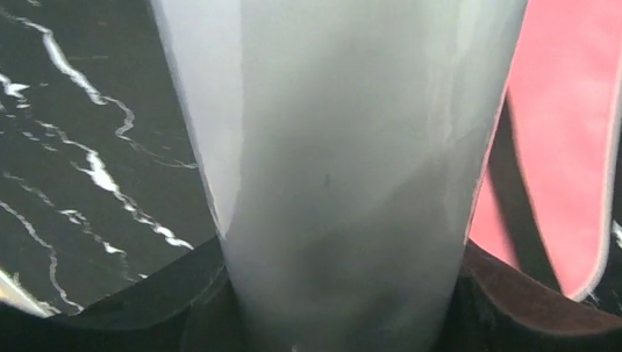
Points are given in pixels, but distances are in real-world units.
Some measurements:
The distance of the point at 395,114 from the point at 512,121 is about 223 mm.
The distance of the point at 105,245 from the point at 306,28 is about 325 mm.
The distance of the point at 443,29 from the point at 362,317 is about 53 mm.
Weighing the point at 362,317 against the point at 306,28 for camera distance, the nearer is the point at 306,28.
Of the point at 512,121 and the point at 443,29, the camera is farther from the point at 512,121.
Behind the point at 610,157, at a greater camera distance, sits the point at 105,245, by 87 mm.
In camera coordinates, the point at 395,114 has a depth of 67 mm.
